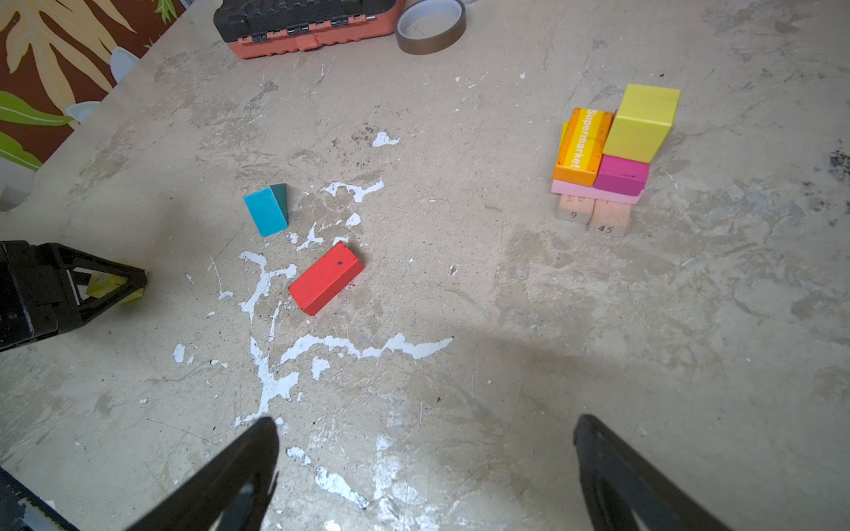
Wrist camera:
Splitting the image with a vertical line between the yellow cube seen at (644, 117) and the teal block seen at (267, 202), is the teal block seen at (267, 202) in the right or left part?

Left

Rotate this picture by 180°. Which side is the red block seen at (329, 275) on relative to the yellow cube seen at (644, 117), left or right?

Right

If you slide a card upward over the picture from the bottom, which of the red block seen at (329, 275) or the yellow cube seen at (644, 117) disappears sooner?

The red block

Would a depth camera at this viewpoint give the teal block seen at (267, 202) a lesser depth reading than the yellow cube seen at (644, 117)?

No

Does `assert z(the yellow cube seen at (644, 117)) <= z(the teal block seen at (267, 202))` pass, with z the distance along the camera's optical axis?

Yes

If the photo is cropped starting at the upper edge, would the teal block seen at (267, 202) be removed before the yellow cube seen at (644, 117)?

No

